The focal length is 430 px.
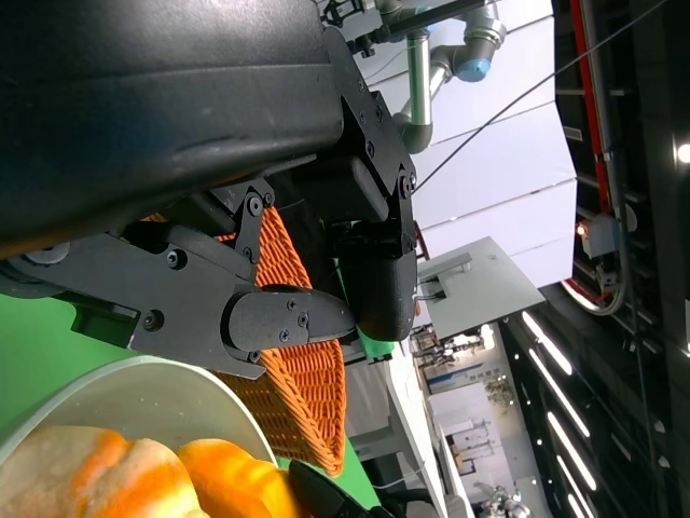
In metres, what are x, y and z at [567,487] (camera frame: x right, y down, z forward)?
(2.526, 2.668, 4.911)

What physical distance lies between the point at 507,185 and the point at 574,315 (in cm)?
336.8

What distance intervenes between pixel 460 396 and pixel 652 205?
2840 mm

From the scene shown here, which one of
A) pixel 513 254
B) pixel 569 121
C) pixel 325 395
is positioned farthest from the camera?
pixel 569 121

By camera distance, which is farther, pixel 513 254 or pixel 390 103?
pixel 513 254

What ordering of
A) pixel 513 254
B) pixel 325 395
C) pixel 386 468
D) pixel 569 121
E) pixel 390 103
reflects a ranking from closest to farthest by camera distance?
pixel 325 395, pixel 386 468, pixel 390 103, pixel 513 254, pixel 569 121

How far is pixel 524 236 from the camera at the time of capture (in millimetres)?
2001

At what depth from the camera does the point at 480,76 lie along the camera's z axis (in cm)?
146.7

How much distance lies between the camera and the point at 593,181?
3.69 meters

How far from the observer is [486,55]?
1434 mm

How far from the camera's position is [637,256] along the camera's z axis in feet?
11.63

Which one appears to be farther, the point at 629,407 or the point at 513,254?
the point at 629,407

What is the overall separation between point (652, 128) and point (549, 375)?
2.99 m

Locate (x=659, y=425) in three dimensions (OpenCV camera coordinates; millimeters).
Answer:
(2627, 1421, 3581)

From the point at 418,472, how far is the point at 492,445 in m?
4.29

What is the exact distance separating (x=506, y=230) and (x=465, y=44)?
2.845ft

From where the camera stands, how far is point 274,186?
843mm

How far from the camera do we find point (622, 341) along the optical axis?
164.75 inches

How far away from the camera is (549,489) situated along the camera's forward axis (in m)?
4.95

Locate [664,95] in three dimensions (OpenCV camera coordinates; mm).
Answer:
(1898, -994, 2542)

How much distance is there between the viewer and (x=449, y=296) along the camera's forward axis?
1.42m

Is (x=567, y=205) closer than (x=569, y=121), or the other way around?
(x=567, y=205)

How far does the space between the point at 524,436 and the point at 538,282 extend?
351.3cm
